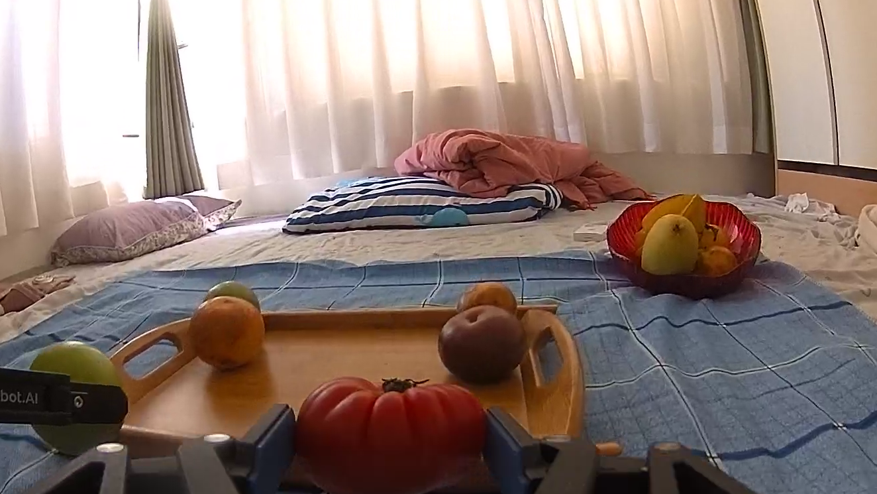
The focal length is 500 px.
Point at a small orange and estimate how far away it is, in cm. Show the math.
Pixel: (227, 328)
Edges: (226, 296), (226, 368)
Span in the image = 368 - 296 = 72 px
True span ~ 6.0 cm
Distance from the camera = focal length * true span / span in the image = 500 * 6.0 / 72 = 41.7 cm
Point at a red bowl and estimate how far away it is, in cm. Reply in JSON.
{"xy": [746, 235], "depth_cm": 51.5}
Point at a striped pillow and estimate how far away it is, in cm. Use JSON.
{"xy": [370, 202], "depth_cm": 122.8}
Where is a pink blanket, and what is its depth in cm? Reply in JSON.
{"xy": [477, 164], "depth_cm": 116.9}
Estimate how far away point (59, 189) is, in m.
1.277
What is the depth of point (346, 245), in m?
1.046
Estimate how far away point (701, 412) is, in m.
0.263
